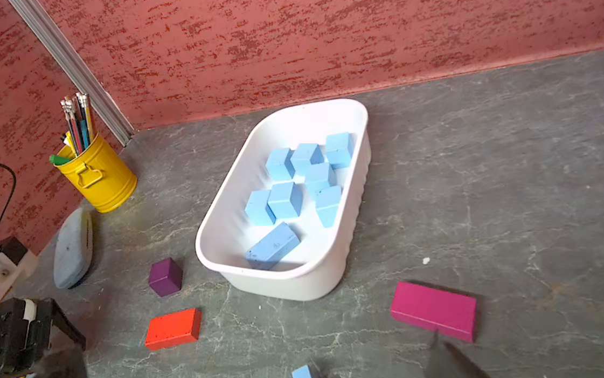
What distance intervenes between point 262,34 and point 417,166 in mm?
317

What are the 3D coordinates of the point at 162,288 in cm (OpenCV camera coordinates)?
(-17.4, 11.4, 43.7)

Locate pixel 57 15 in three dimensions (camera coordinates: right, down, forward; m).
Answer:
(-0.506, -0.335, 0.666)

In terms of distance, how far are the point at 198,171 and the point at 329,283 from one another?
348 mm

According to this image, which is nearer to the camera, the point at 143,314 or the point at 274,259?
the point at 274,259

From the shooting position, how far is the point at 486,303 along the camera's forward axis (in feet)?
1.061

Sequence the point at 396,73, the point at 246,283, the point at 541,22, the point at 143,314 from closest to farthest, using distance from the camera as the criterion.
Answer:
the point at 246,283 < the point at 143,314 < the point at 541,22 < the point at 396,73

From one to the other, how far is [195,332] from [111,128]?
0.635 meters

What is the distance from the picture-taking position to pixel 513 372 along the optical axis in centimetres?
28.8

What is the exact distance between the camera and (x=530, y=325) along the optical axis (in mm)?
304

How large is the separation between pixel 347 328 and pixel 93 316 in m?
0.346

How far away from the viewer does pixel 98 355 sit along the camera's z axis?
42.1 centimetres

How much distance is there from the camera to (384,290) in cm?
36.0

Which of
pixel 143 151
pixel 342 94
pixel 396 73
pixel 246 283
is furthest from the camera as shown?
pixel 143 151

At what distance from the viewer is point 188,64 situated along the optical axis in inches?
26.19

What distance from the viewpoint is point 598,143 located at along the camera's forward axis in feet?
1.264

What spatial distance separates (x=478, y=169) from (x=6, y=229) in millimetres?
800

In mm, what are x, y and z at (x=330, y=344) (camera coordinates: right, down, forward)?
(22, 128, 342)

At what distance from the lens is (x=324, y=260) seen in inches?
13.04

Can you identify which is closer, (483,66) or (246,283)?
(246,283)

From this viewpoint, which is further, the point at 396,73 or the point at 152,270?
the point at 396,73

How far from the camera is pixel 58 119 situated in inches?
28.79

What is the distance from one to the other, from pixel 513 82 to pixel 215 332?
0.448m
